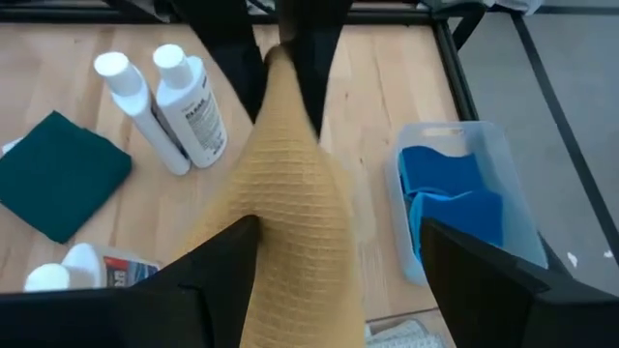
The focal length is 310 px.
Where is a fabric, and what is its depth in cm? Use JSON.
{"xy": [65, 168], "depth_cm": 38.6}
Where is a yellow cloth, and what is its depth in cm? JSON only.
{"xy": [282, 188], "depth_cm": 10.8}
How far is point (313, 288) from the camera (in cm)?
11.0
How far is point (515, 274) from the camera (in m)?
0.066
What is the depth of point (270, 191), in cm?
10.9
